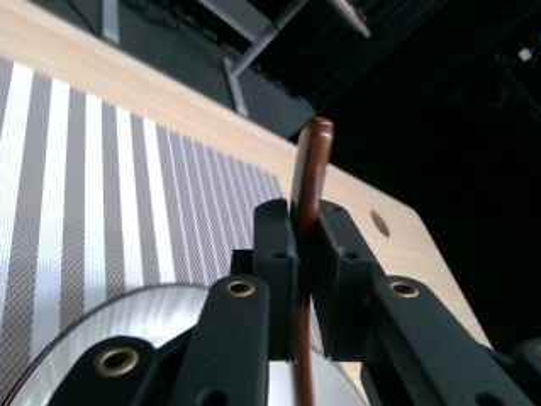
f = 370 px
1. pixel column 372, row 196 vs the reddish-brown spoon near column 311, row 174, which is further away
Pixel column 372, row 196.
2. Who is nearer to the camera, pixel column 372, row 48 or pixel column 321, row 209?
Pixel column 321, row 209.
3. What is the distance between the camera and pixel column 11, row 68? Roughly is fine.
Approximately 23 cm.
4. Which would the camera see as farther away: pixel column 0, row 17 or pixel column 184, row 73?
Pixel column 184, row 73.
